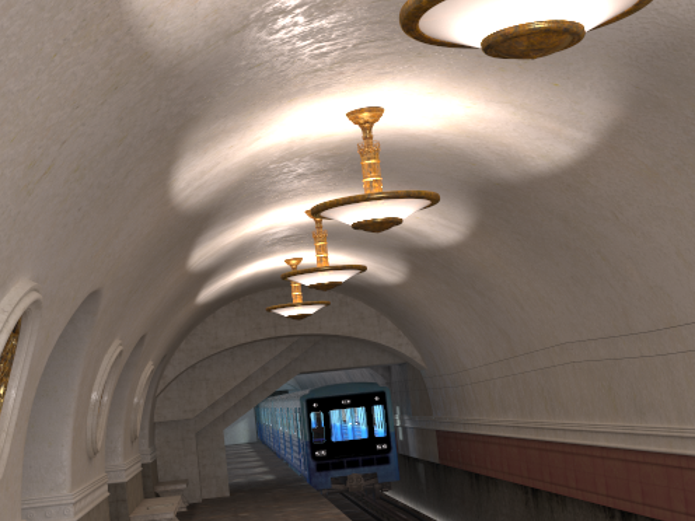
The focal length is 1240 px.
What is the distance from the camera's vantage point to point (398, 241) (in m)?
16.4

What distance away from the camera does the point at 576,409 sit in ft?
48.5

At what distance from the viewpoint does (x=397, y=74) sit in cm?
869

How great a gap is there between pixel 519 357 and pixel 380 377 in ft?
47.0

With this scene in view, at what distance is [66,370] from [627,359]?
5.57m

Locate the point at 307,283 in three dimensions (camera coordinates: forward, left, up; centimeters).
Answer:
(1427, 46, -27)

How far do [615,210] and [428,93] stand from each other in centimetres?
221

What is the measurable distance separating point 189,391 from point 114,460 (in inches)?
298

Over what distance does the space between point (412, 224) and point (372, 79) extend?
6.38 meters

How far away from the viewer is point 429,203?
9657 mm

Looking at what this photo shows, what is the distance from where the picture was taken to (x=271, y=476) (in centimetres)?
3094

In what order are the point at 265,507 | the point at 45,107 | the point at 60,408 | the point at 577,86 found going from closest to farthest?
1. the point at 45,107
2. the point at 577,86
3. the point at 60,408
4. the point at 265,507

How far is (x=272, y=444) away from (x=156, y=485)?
82.7 ft

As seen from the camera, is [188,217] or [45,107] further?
[188,217]

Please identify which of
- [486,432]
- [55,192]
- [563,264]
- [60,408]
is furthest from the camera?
[486,432]

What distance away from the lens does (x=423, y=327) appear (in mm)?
21725

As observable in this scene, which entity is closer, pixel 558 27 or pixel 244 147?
pixel 558 27

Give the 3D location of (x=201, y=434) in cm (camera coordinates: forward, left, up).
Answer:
(2585, 306, -365)

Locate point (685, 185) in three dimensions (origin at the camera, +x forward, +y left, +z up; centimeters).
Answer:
(904, -244, 54)

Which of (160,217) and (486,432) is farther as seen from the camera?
(486,432)

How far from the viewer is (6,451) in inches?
278

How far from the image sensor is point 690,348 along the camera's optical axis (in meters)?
10.9

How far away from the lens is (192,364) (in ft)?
77.7
